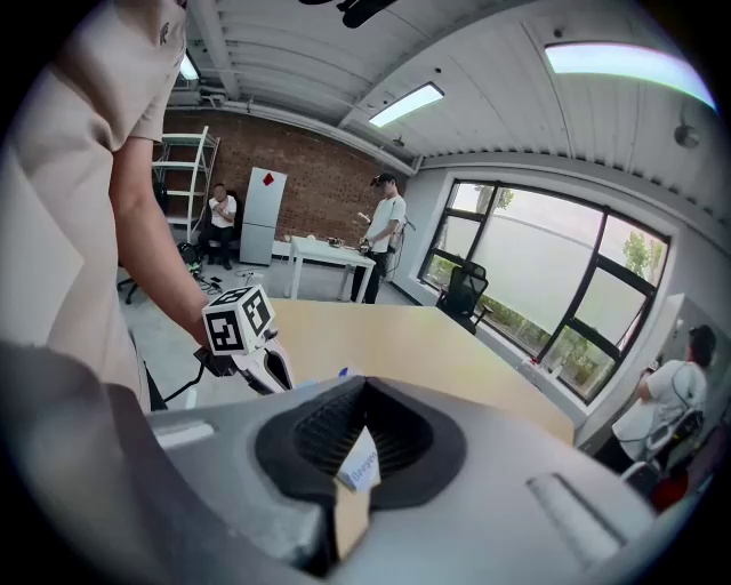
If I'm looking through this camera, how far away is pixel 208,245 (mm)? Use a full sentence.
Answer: From the lens, pixel 208,245 is about 2227 mm away.
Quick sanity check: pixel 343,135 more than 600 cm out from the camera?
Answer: no
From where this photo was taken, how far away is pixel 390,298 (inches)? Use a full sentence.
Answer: From the viewpoint of this photo, pixel 390,298 is 137.0 in away.
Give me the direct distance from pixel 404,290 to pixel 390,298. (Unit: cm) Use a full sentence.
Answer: Measured in 3D, the distance from pixel 404,290 to pixel 390,298 is 63.5 cm.
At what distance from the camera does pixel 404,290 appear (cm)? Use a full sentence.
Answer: Measured from the camera, pixel 404,290 is 393.5 cm away.
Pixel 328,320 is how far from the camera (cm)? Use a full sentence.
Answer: Pixel 328,320 appears at a camera distance of 63.0 cm.
